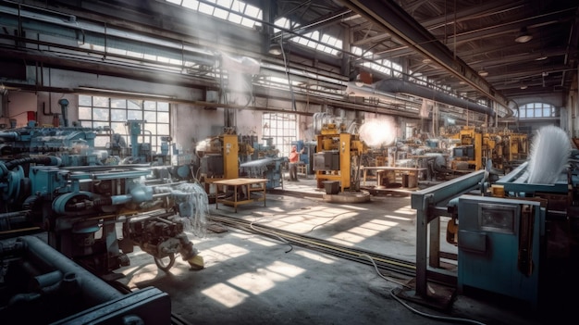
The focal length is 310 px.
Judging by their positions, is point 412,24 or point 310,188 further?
point 310,188

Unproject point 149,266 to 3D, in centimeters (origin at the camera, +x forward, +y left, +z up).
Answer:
(386, 175, -130)

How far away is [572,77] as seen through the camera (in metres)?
15.9

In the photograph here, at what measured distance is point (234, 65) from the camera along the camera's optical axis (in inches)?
305

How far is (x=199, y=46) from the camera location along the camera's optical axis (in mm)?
7219

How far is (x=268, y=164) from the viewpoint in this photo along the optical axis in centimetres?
986

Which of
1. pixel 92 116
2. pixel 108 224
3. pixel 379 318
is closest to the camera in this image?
pixel 379 318

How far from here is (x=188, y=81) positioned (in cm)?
1035

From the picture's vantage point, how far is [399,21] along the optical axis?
432 centimetres

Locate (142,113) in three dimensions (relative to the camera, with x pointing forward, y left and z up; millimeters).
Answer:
(11555, 5488, 1835)

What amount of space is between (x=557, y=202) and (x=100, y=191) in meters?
4.19

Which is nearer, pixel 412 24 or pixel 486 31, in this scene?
pixel 412 24

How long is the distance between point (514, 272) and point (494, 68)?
64.7 feet

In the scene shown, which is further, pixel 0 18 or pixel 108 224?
pixel 0 18

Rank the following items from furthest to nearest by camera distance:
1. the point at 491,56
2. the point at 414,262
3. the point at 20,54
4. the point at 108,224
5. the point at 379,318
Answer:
1. the point at 491,56
2. the point at 20,54
3. the point at 414,262
4. the point at 108,224
5. the point at 379,318

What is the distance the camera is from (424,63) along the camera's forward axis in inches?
704

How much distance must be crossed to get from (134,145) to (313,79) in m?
5.54

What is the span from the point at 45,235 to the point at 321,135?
22.6 feet

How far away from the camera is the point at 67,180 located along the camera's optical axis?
2725 mm

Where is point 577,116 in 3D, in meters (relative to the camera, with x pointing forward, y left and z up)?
(12.18, -11.37, 1.82)

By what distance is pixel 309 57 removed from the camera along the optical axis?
14.5 meters

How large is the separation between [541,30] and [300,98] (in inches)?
407

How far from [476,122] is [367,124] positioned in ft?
61.4
